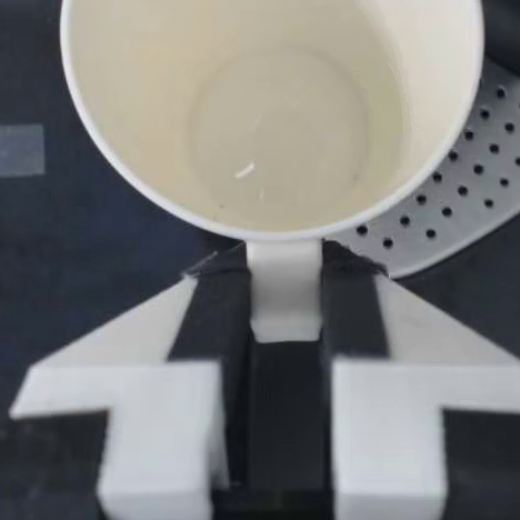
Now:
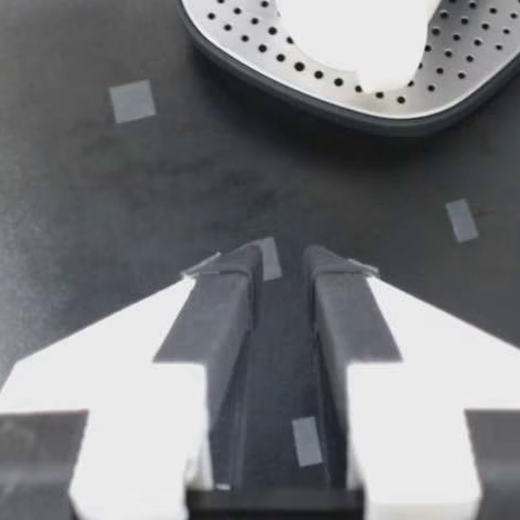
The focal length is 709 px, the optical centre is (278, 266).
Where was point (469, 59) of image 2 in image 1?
[448, 209]
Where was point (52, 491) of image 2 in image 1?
on the gripper
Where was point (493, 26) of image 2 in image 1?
[491, 171]
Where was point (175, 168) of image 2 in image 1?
[55, 253]
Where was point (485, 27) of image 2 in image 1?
[480, 167]
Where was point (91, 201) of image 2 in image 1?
out of view
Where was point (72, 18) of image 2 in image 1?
out of view
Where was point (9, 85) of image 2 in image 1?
out of view
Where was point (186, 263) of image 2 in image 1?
hidden
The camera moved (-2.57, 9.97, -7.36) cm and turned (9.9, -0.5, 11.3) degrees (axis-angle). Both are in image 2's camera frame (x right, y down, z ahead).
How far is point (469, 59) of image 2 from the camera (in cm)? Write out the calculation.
Same point in image 1: (448, 209)
Lens distortion: small
Corrected for the turn = (448, 209) rotated by (-9.9, 0.5, -11.3) degrees = (452, 298)
Parallax in y = 298 - 59 = 239 px
Pixels from centre = 298 - 266 = 32 px
Depth = (focal length * move down - pixels from centre * move ahead) / parallax = (709 * 9.97 - 32 * (-7.36)) / 239 = (7068.73 - (-235.52)) / 239 = 7304.25 / 239 = 30.6 cm
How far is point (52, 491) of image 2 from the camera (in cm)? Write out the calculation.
Same point in image 1: it moves with the camera, so can't triangulate
Estimated depth ≈ 5.5 cm
